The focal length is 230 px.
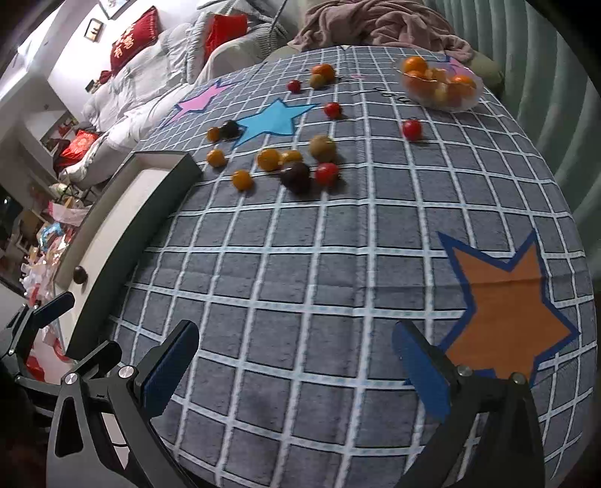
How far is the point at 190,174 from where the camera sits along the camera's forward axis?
23.8cm

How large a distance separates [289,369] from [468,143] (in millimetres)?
268

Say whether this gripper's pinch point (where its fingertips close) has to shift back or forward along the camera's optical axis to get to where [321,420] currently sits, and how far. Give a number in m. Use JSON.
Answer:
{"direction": "back", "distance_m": 0.021}

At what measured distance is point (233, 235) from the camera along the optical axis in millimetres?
189

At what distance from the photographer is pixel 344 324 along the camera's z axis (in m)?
0.133

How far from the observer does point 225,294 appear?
165 millimetres

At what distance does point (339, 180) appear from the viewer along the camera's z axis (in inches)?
7.33

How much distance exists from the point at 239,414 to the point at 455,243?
0.611 ft

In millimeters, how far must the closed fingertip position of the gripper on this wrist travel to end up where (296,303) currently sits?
20

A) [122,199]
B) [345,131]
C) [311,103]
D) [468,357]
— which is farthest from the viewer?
[122,199]

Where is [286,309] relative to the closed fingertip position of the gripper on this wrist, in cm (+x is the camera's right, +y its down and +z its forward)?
(-0.6, -0.2, 1.8)

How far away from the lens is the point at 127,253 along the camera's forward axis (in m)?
0.200

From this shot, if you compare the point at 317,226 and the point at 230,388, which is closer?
the point at 230,388

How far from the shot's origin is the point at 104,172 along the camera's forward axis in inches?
58.20

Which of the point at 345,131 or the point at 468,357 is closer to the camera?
the point at 468,357

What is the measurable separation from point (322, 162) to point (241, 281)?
0.413 feet

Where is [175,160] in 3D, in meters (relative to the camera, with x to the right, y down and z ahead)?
(-0.159, -0.128, 0.260)

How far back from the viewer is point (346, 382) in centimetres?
11.6

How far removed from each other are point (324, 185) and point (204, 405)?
0.196 m

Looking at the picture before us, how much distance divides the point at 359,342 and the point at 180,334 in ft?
0.317

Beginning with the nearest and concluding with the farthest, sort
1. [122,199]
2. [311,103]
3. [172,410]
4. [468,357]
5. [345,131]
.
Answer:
[468,357]
[172,410]
[345,131]
[311,103]
[122,199]

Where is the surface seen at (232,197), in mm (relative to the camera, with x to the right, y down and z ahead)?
(-60, -58, 213)

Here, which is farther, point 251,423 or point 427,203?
point 427,203

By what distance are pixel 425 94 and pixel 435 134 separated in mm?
65

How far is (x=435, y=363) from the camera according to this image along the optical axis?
66 mm

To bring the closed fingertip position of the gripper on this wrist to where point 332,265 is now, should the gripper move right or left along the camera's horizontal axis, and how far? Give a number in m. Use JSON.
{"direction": "right", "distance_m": 0.024}

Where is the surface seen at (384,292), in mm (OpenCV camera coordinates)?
(56, 22, 135)
